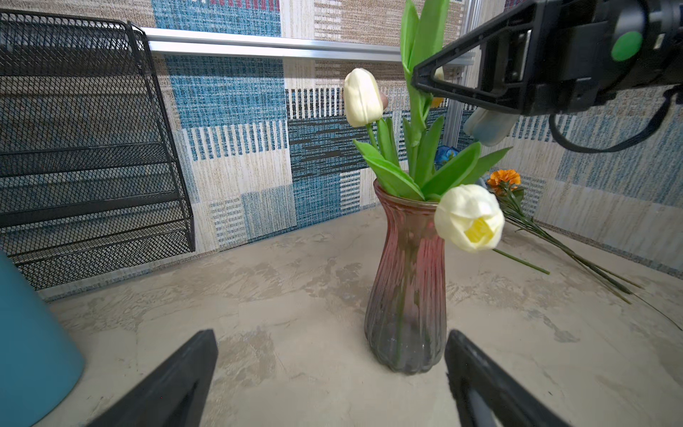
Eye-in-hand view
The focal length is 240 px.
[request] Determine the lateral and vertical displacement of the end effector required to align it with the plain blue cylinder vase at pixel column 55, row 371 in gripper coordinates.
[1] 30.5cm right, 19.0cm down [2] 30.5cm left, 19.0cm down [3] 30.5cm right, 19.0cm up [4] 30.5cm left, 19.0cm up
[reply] 2
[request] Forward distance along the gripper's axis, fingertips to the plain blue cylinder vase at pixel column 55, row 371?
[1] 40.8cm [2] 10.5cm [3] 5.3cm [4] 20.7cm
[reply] 2
